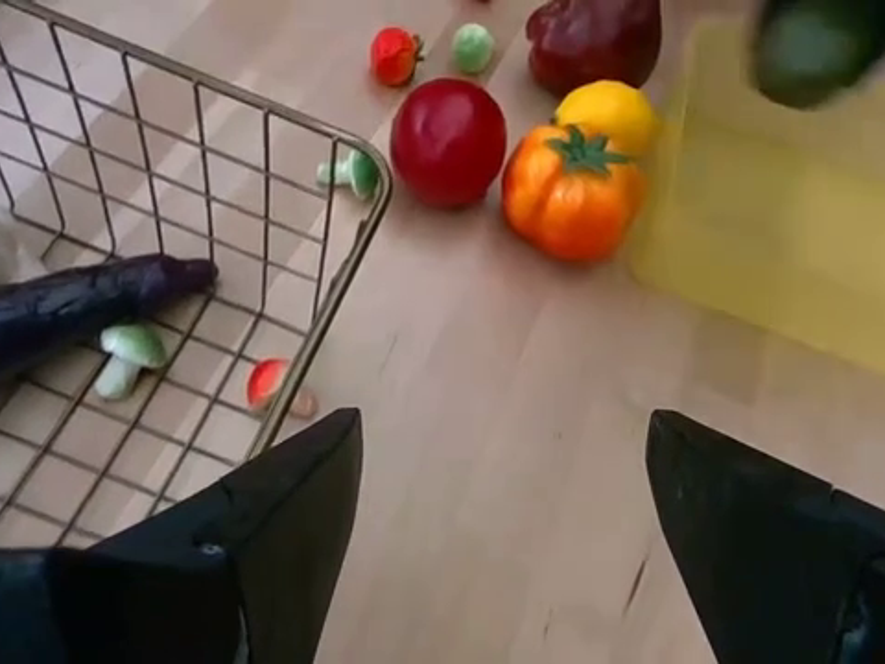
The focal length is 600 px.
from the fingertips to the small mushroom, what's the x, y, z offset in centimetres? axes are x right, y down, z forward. (-15.9, -1.3, 16.8)
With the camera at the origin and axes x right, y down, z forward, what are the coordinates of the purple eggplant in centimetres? (-18.6, -0.2, 25.7)
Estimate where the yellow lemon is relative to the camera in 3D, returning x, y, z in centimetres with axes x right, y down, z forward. (9.8, -13.9, 36.7)
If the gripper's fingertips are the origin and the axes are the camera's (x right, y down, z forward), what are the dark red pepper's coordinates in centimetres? (8.2, -21.1, 27.0)
